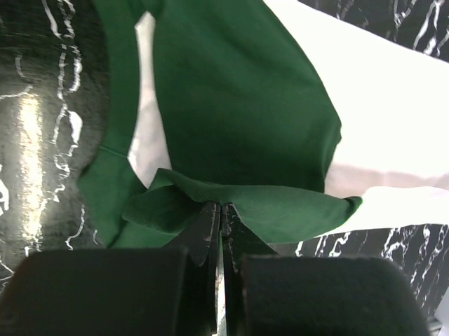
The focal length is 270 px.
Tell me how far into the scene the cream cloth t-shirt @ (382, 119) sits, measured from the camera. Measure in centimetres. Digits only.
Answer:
35.4
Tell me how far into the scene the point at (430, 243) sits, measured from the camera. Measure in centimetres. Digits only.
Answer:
52.3
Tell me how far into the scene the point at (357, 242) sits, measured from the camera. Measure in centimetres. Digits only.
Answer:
43.4
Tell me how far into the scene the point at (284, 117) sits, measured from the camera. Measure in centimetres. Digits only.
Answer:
29.3
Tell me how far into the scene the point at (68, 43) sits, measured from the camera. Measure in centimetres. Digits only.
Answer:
21.1
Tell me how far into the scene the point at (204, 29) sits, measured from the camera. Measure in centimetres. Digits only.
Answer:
23.3
